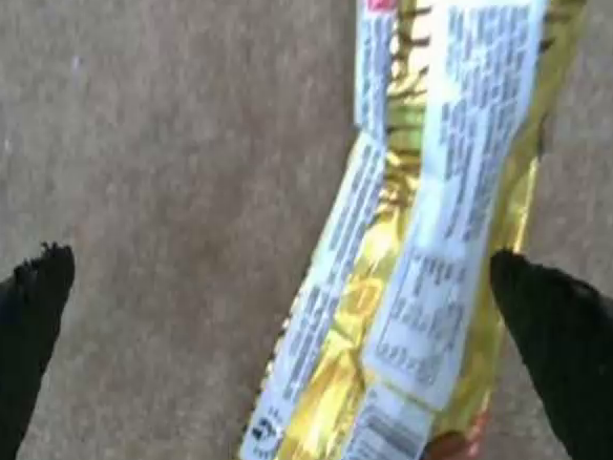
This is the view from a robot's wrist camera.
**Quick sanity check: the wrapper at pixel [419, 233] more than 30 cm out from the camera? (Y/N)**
N

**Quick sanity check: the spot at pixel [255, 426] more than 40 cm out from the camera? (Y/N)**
N

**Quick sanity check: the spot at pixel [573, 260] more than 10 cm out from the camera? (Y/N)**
Y

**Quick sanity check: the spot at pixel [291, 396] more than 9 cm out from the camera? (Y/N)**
Y

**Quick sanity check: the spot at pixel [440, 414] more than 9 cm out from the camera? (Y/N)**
Y

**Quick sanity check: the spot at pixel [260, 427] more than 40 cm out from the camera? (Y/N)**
N

